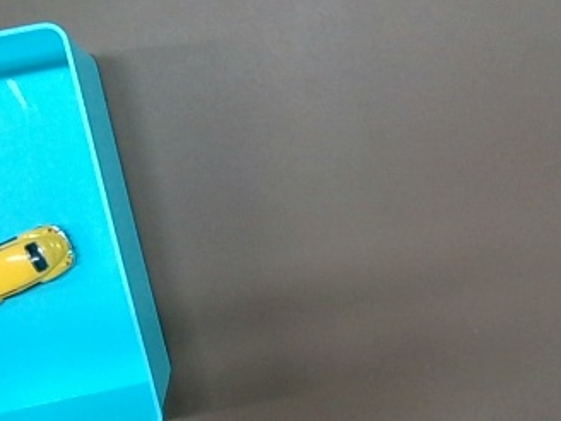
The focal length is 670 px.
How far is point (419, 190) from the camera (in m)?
0.608
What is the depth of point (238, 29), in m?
0.575
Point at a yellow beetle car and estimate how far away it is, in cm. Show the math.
Pixel: (35, 257)
Opposite edges: (0, 243), (21, 291)
Apparent size = √((21 - 0)² + (291 - 243)²) = 52 px
Physical size ≈ 4.4 cm
Depth = focal length × physical size / apparent size = 670 × 4.4 / 52 = 56.7 cm
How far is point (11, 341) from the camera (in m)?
0.599
